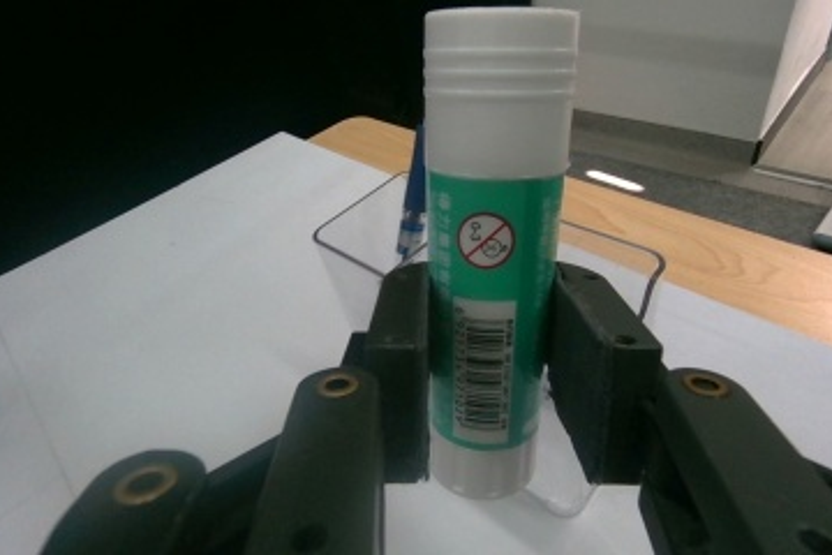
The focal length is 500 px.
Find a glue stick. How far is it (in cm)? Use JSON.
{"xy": [502, 52], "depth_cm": 7.3}
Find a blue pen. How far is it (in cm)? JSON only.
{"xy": [414, 209], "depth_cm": 23.0}
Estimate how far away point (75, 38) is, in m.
0.896
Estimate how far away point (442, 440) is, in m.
0.107
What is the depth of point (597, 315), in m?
0.081
